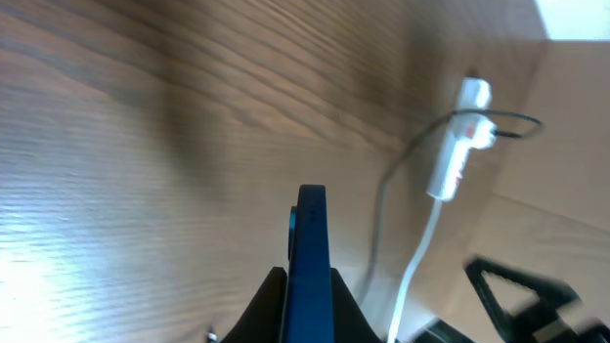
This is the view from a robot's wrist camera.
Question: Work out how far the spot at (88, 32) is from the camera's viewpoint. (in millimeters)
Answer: 166

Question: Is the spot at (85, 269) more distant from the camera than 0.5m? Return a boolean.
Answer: false

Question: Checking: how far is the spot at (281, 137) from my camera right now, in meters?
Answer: 0.281

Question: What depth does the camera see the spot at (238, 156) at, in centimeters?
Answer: 25.6

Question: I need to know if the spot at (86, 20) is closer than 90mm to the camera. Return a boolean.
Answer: false

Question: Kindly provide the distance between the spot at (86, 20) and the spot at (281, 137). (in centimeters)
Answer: 15.6

